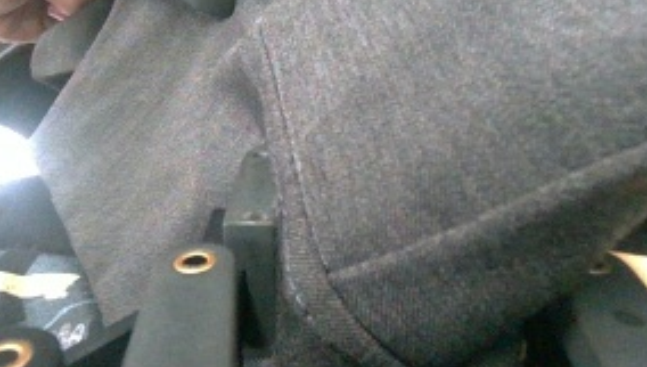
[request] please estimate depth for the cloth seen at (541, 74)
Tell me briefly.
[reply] Somewhere near 61 mm.
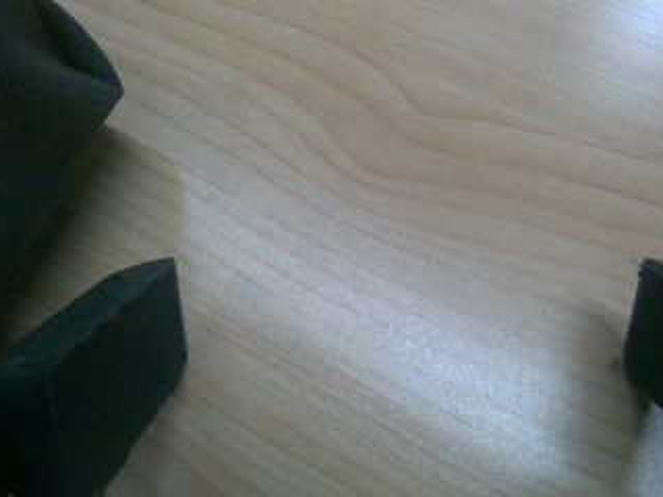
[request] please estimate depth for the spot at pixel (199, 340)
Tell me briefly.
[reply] Somewhere near 104 mm.
